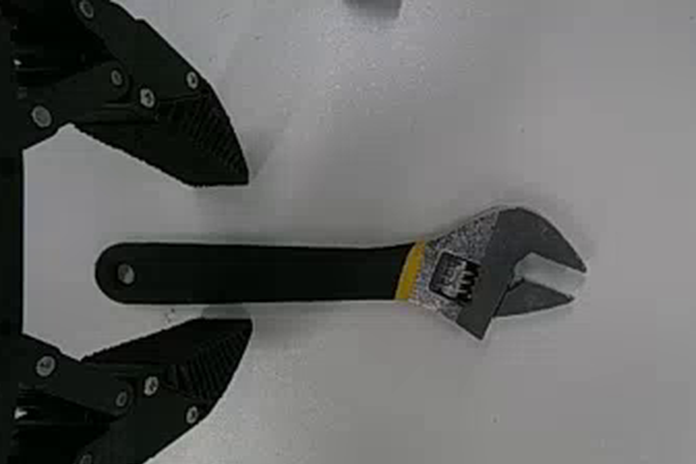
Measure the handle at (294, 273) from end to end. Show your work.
Physical size ≈ 12.9 cm
Endpoints: (96, 273), (415, 273)
Size in pixels = 415 - 96 = 319 px
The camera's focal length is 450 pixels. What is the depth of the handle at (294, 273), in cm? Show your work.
Distance from the camera = focal length * physical size / size in pixels = 450 * 12.9 / 319 = 18.2 cm
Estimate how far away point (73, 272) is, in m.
0.193
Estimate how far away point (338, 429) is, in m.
0.184
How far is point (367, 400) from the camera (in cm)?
18.1
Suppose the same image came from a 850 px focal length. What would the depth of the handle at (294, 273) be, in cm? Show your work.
Distance from the camera = focal length * physical size / size in pixels = 850 * 12.9 / 319 = 34.4 cm
